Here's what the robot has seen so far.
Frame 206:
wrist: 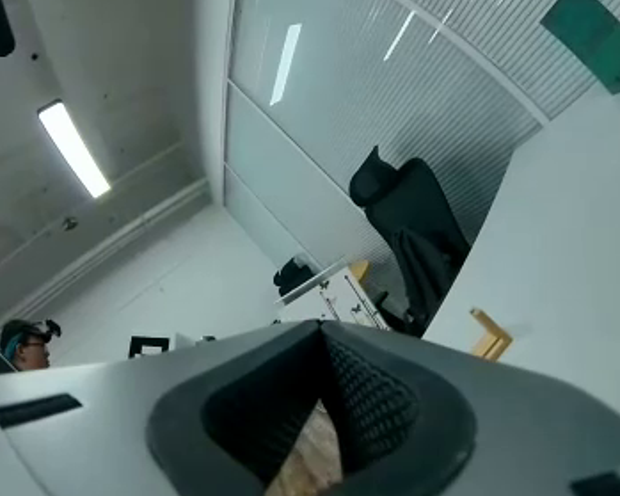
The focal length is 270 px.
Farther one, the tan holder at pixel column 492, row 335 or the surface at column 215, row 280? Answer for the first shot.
The surface at column 215, row 280.
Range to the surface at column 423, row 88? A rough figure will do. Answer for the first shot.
0.9 m.
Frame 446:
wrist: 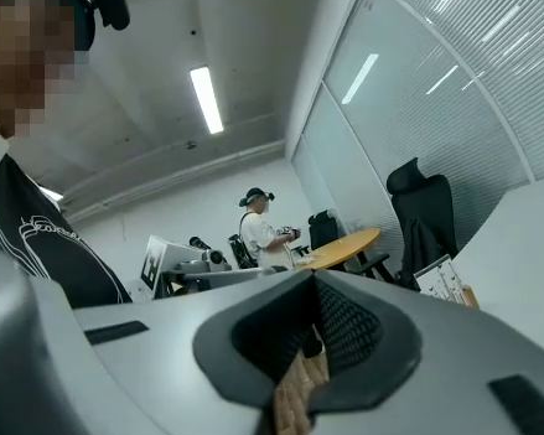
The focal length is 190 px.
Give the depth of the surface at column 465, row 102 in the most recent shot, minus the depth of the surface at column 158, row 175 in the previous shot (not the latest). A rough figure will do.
-2.8 m.
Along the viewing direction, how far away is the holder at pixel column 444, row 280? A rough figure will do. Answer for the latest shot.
0.3 m.
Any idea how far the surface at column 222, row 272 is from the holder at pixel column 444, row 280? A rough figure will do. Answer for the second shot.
0.4 m.
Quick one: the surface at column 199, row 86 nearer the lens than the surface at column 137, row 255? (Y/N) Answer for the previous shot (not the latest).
Y.
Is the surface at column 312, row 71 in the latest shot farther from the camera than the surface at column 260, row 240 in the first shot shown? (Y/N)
N.
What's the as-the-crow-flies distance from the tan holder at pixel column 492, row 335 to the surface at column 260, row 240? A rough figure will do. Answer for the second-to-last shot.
3.4 m.
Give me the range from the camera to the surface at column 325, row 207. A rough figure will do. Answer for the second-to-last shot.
1.9 m.
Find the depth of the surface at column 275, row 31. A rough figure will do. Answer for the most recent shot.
1.9 m.
